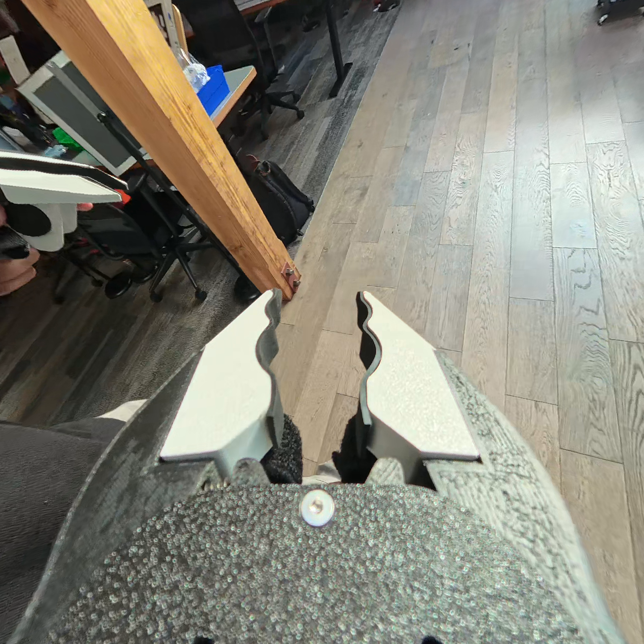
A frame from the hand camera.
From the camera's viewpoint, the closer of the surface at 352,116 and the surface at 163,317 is the surface at 163,317.
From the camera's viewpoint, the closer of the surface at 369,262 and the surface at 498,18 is the surface at 369,262.
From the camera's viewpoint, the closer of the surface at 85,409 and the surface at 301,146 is the surface at 85,409.
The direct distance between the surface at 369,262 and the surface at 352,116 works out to 5.4 ft.
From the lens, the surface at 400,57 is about 8.4 ft away.
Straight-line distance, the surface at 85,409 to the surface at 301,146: 8.3 ft.
